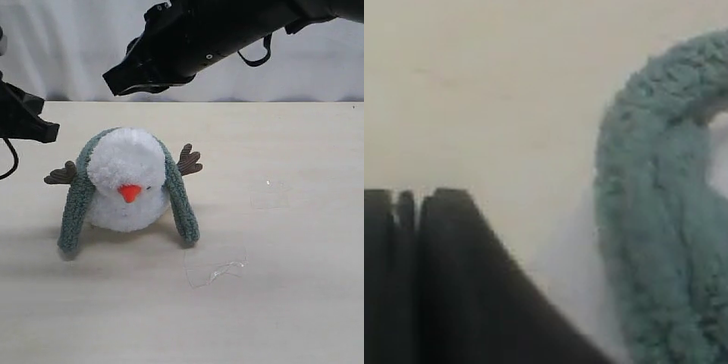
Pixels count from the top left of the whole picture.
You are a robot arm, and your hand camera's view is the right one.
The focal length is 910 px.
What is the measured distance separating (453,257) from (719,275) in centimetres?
13.3

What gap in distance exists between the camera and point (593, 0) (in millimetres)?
441

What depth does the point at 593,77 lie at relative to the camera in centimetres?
41.7

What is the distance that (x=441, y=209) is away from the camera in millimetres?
110

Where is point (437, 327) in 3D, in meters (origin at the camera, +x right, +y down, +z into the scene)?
(-0.011, 0.014, 0.090)

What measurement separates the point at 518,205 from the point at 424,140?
0.053 m

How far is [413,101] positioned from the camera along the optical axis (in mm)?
411

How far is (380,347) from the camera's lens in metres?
0.079

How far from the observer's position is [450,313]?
0.087 m

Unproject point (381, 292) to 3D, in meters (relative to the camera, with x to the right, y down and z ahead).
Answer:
(-0.016, 0.011, 0.089)

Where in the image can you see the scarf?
(662, 211)

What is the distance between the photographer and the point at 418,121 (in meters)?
0.404

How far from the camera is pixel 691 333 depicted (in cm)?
21.6
